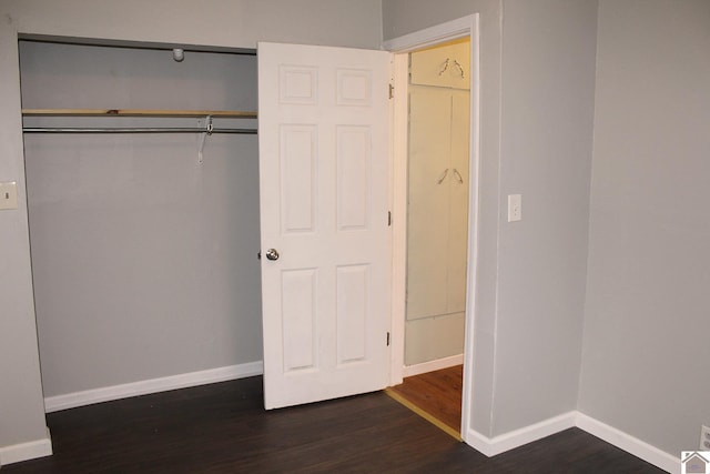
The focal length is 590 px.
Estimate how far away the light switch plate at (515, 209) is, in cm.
275.8
